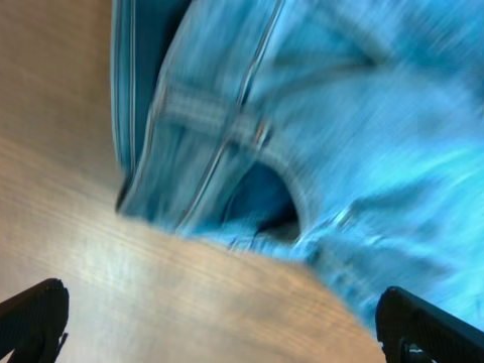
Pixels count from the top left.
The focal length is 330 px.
The waistband at (204, 111) — how far ahead of the fingertips along the approach axis?

The waistband at (204, 111): 12.2 centimeters.

Can you see if the waistband at (204, 111) is left of the fingertips?

yes

